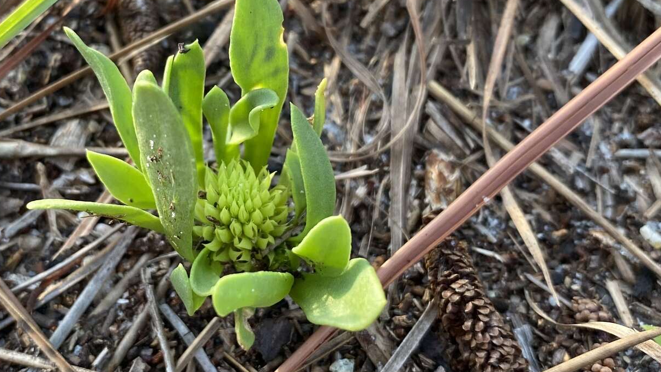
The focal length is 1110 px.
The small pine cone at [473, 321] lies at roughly 0.19 m from the camera.
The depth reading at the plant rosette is 0.19 m.
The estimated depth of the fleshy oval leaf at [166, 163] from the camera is 0.17 m.
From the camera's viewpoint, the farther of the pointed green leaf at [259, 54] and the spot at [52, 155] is the spot at [52, 155].
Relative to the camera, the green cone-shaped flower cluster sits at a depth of 0.19 m.
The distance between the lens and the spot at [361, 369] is 0.20 m.
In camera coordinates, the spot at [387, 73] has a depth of 0.23 m.
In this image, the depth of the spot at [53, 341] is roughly 0.20 m.
